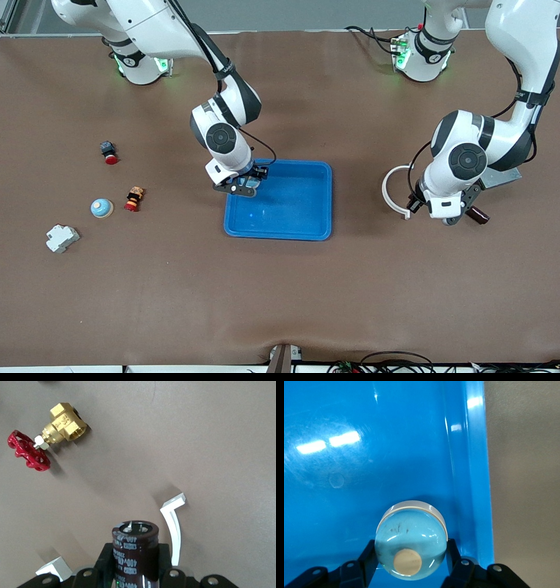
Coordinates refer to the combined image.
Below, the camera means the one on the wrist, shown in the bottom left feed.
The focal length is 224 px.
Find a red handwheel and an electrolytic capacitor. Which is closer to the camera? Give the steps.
Red handwheel: pixel (36, 460), depth ≈ 23.2 cm
Electrolytic capacitor: pixel (134, 561), depth ≈ 13.2 cm
Comparison: 13.2 < 23.2
Closer: electrolytic capacitor
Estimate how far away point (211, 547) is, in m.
0.250
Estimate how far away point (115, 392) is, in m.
0.243
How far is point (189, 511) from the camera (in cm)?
24.8
